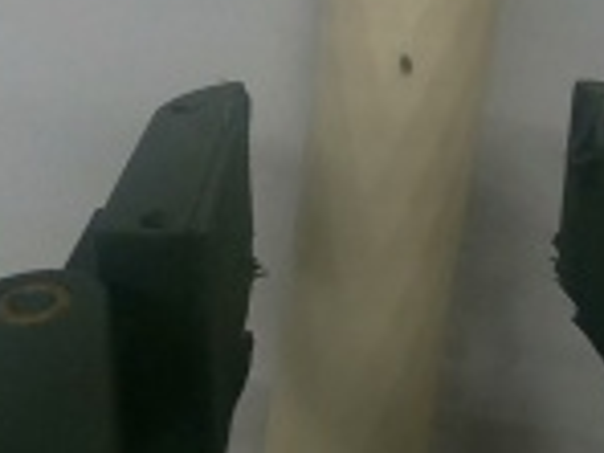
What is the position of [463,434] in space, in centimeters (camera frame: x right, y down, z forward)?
(2.2, 2.8, 12.3)

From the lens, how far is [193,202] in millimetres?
77

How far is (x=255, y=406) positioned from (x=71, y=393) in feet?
0.21

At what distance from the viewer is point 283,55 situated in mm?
122

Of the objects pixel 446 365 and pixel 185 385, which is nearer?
pixel 185 385

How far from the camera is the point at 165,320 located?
0.07m

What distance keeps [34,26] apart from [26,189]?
0.02m

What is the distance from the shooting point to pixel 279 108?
123 mm

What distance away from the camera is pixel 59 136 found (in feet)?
0.42

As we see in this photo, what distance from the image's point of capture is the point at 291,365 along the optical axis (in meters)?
0.11

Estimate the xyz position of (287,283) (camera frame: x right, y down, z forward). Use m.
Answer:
(-0.002, 0.007, 0.111)

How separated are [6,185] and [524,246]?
7.3cm

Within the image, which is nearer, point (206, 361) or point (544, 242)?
point (206, 361)

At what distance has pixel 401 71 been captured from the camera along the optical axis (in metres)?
0.10

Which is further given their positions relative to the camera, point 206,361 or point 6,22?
point 6,22

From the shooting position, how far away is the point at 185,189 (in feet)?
0.26

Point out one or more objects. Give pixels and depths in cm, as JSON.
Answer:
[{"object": "brush", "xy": [410, 22], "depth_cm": 10.3}]

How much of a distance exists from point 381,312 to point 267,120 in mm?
33
